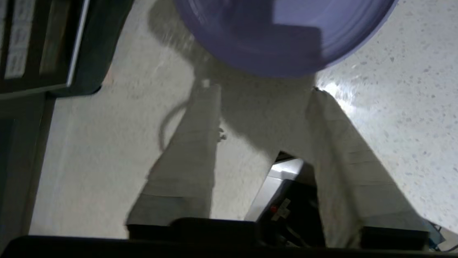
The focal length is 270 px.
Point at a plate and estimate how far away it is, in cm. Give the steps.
Location: (262, 34)
Edges: (181, 18), (387, 18)
Size in the image = 387 − 181 = 206 px
True size ≈ 17.4 cm
Distance = focal length × true size / size in the image = 270 × 17.4 / 206 = 22.8 cm
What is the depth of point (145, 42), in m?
0.286
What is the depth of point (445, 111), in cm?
24.2
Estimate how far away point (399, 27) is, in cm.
23.4
